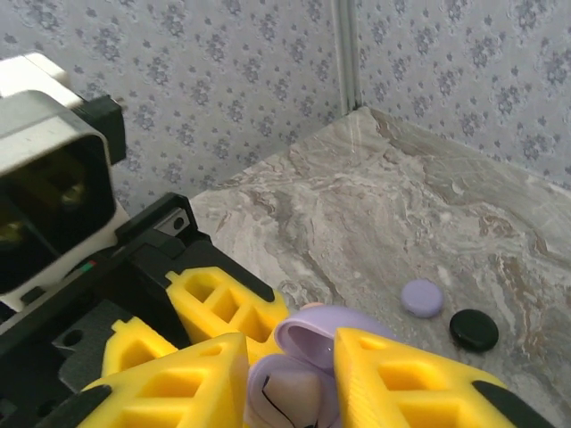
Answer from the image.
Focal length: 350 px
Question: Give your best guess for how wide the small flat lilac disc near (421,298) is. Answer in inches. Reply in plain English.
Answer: A gripper closing on the small flat lilac disc near (421,298) needs an opening of about 1.9 inches.

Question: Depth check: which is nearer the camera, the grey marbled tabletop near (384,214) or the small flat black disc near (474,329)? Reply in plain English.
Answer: In the depth comparison of the grey marbled tabletop and the small flat black disc near (474,329), the closer one is the small flat black disc.

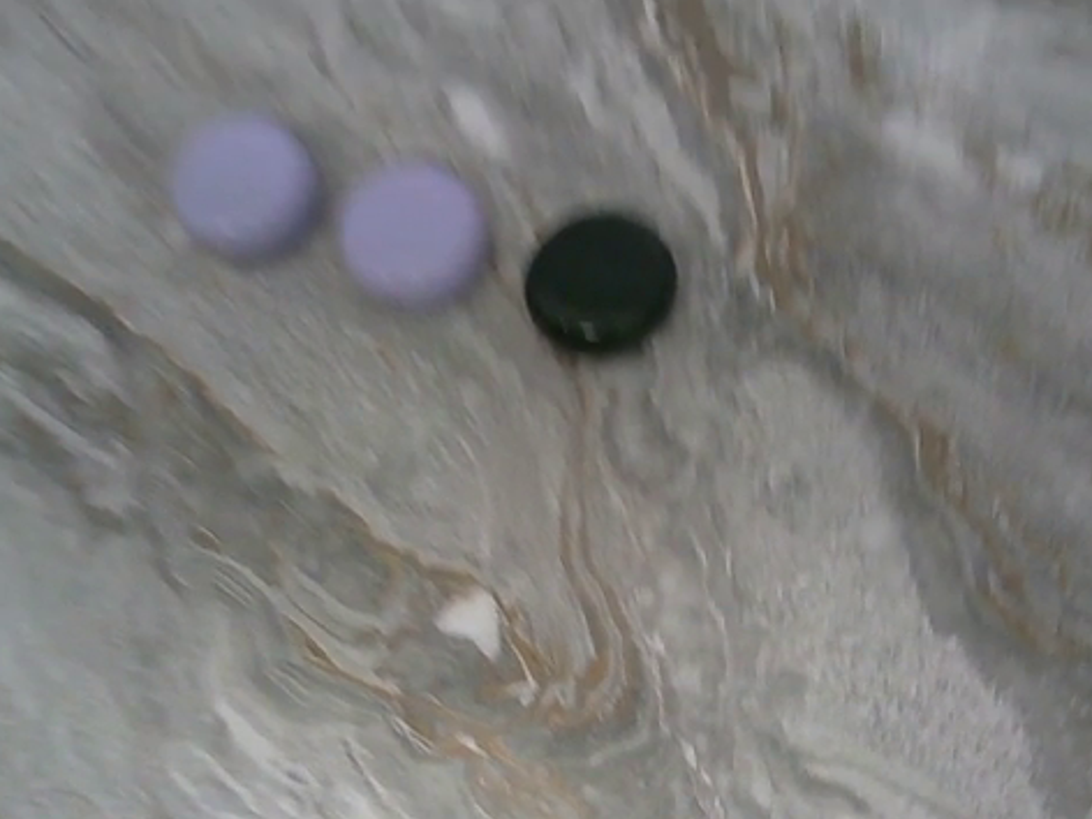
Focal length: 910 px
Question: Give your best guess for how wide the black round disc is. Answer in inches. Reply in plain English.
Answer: A gripper closing on the black round disc needs an opening of about 1.9 inches.

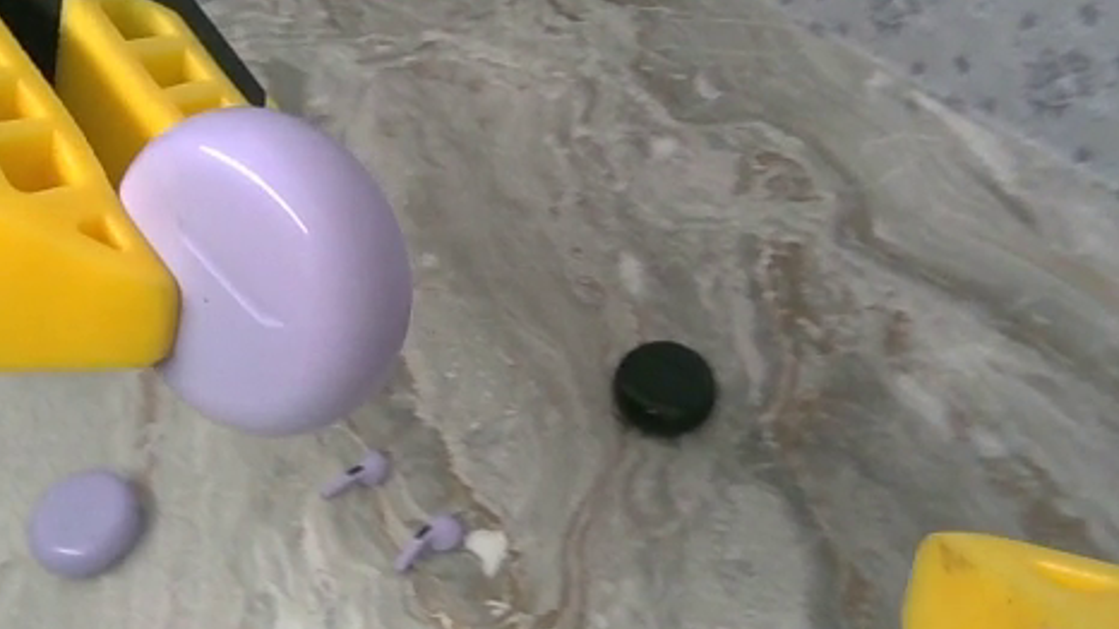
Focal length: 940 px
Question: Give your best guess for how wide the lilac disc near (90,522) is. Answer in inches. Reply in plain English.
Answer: A gripper closing on the lilac disc near (90,522) needs an opening of about 2.0 inches.

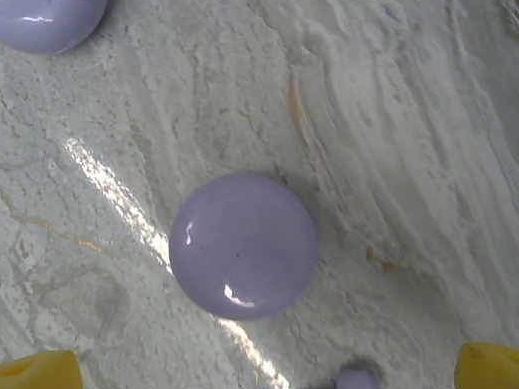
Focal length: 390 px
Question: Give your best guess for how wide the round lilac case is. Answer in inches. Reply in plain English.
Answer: A gripper closing on the round lilac case needs an opening of about 1.9 inches.

